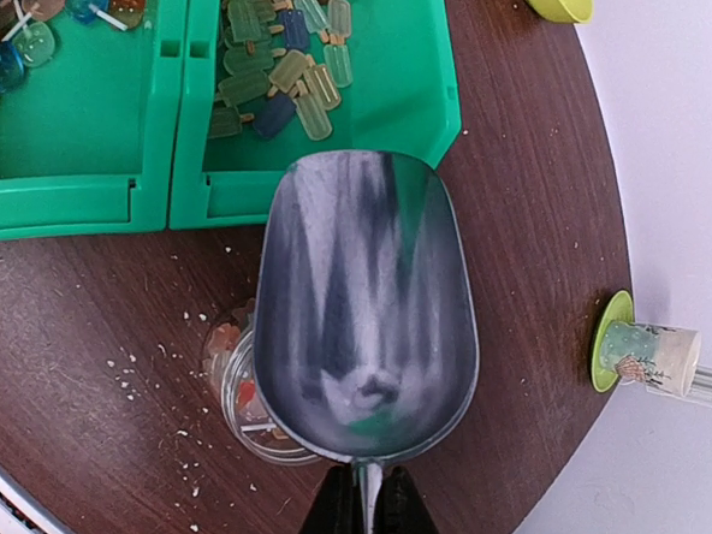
Operator: Determine whether the surface at (647,15) or the surface at (503,532) is closer to the camera.
A. the surface at (647,15)
B. the surface at (503,532)
Robot: A.
Operator: Report the depth value at the surface at (659,380).
A. 76 centimeters
B. 42 centimeters
Robot: B.
Operator: I want to know how far the surface at (138,250) is from the camera.
A. 13 centimeters
B. 20 centimeters
Robot: B.
Operator: Let me know the depth of the surface at (249,92).
A. 4 centimeters
B. 11 centimeters
C. 20 centimeters
D. 7 centimeters
Robot: C.
Operator: Could you check if the surface at (320,249) is closer to the camera than 8 centimeters?
A. No
B. Yes
Robot: A.
